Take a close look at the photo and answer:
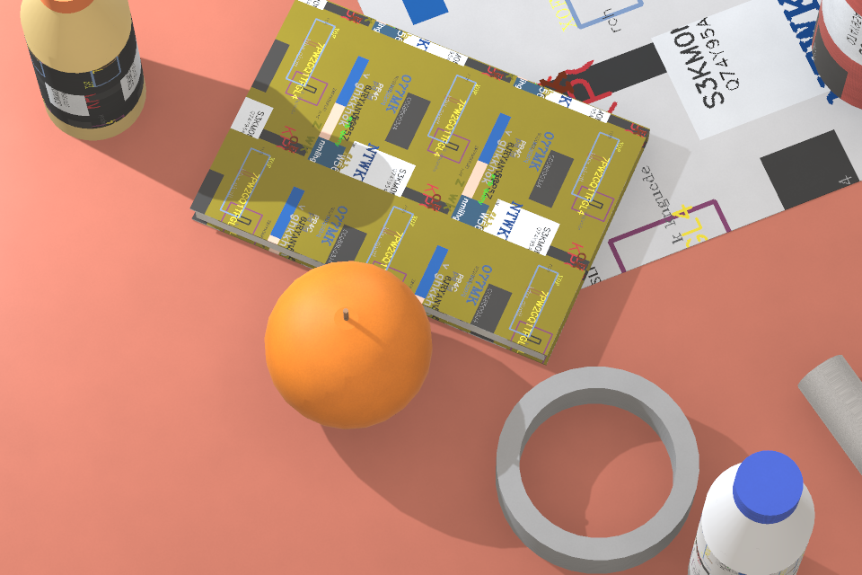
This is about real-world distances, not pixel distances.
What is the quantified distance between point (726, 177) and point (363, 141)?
18.5 cm

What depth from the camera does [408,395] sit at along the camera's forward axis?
152.0cm

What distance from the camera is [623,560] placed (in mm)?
1515

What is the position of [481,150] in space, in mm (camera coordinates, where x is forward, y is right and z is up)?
(1596, 26, 69)

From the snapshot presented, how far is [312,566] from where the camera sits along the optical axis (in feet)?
5.04

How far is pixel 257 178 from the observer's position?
5.220 ft

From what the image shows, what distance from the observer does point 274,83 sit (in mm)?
1610

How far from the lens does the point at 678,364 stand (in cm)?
157.1

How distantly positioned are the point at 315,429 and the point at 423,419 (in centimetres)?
5.3

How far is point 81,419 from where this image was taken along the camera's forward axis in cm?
156.2

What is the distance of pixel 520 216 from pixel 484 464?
12.7 cm

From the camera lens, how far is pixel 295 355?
1504 mm

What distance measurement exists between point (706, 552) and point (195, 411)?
0.896 feet

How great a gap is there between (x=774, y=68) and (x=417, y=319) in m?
0.25

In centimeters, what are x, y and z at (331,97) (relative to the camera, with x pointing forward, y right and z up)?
(160.7, -5.0, 9.6)

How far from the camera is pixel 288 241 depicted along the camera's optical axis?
1579mm

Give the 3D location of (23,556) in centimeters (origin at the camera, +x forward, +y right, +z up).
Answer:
(153.7, -19.8, -13.1)

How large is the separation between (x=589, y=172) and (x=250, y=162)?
0.17 metres
